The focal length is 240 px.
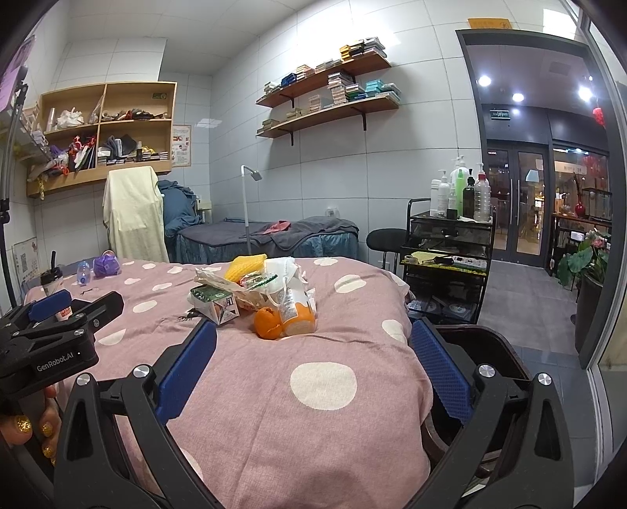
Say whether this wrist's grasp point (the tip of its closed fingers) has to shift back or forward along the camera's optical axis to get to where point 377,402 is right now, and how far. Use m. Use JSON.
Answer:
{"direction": "forward", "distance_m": 0.073}

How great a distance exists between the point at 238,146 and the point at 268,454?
9.086 ft

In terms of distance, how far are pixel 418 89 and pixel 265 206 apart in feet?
5.483

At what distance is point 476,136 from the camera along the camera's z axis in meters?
0.968

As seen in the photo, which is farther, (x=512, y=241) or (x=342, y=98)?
(x=512, y=241)

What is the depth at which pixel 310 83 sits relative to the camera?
1476mm

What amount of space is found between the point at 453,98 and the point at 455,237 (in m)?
0.886

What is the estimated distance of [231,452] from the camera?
139 millimetres

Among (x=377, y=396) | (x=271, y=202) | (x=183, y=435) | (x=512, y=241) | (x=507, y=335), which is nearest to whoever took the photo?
(x=183, y=435)

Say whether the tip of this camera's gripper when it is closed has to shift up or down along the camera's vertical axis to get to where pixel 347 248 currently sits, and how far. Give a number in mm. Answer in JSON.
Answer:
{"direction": "up", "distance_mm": 69}

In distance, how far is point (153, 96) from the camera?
1.586m

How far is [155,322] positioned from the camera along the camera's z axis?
1.224 ft

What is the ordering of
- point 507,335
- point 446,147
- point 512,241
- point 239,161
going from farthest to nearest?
point 512,241 → point 239,161 → point 507,335 → point 446,147

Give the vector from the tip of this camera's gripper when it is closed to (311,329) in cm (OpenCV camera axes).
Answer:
(-0.6, 9.1, 26.6)

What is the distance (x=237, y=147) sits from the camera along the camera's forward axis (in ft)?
7.970

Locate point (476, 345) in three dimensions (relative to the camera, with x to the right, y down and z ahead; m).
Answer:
(0.334, 0.189, 0.389)

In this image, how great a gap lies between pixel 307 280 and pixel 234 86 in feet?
9.483

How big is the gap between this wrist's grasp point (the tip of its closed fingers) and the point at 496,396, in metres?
0.098

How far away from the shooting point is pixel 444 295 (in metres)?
0.863

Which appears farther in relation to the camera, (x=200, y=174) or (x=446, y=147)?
(x=200, y=174)

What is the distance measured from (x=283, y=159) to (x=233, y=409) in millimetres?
2048

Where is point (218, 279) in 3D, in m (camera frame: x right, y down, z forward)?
(-0.165, 0.044, 0.392)

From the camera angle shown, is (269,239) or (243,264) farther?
(269,239)

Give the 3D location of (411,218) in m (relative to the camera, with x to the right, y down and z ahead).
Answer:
(0.376, -0.138, 0.877)

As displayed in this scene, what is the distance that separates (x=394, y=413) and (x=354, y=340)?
125 millimetres

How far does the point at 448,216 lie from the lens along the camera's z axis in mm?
813

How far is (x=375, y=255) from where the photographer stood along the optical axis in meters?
1.573
